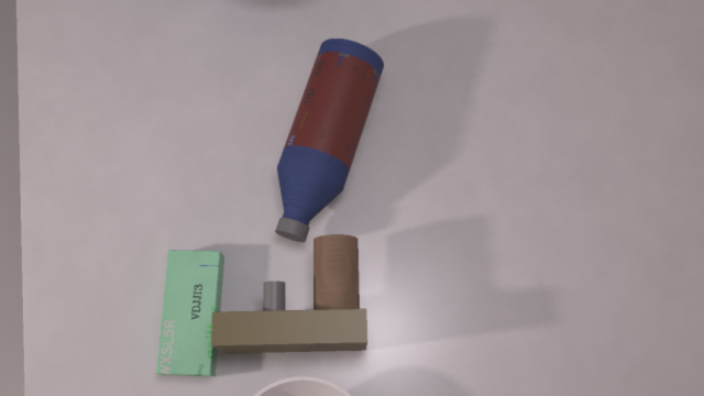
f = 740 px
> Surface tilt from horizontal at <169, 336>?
0°.
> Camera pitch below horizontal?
74°.
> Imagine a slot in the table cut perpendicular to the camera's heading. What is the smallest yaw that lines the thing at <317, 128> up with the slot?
73°.
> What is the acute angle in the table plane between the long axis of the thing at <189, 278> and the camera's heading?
2°.
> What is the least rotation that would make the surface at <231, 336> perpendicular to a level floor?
90°.
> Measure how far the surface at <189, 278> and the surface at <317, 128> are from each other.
18.4cm.
